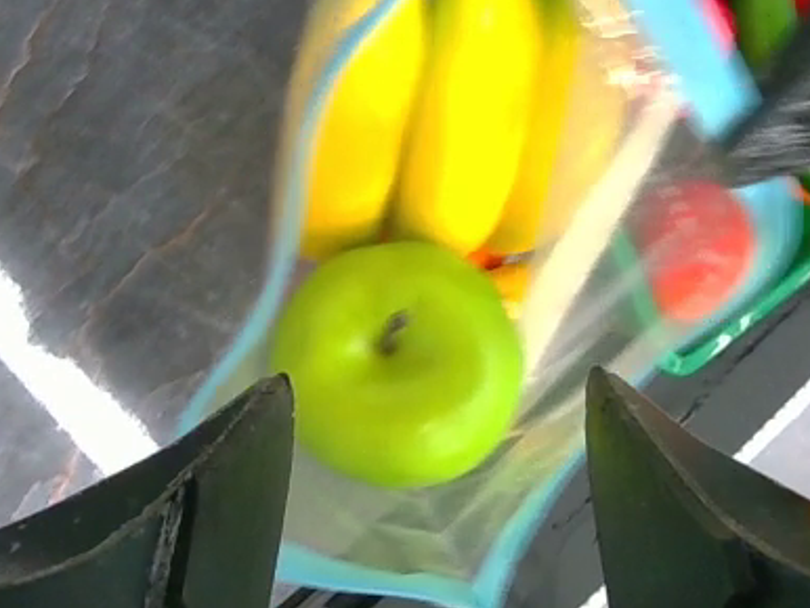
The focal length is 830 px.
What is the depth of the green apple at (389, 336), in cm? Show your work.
Real size ≈ 7.4 cm
Opposite edges: (357, 248), (444, 482)
Apparent size = sqrt((444 - 357)^2 + (482 - 248)^2) = 250 px
Distance from the camera = focal length * real size / apparent size = 830 * 7.4 / 250 = 24.6 cm
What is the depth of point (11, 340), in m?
0.349
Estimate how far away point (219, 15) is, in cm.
36.6
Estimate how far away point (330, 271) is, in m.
0.247
